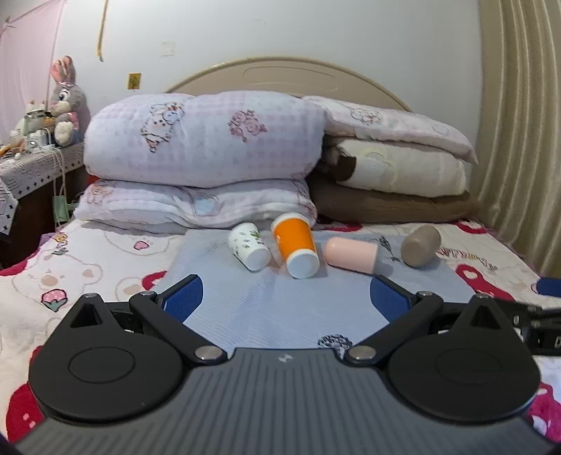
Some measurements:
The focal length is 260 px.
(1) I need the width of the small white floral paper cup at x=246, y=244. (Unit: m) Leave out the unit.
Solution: 0.062
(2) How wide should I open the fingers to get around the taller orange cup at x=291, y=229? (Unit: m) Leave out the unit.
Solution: 0.066
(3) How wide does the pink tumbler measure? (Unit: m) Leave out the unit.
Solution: 0.060
